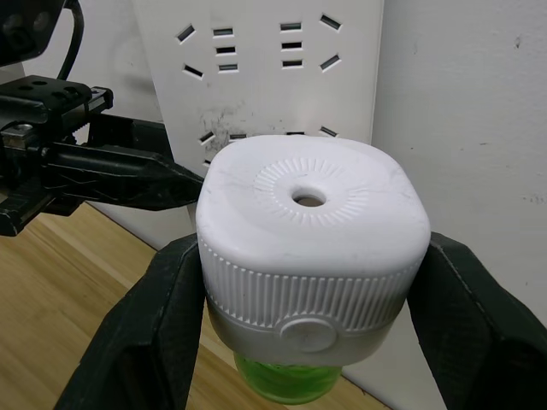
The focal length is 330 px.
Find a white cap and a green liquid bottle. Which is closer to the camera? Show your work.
White cap: pixel (308, 282), depth: about 6.9 cm
Green liquid bottle: pixel (285, 384), depth: about 10.9 cm
Comparison: 6.9 < 10.9
Answer: white cap
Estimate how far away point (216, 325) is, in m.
0.09
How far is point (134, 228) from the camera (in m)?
0.43
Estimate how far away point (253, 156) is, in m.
0.10
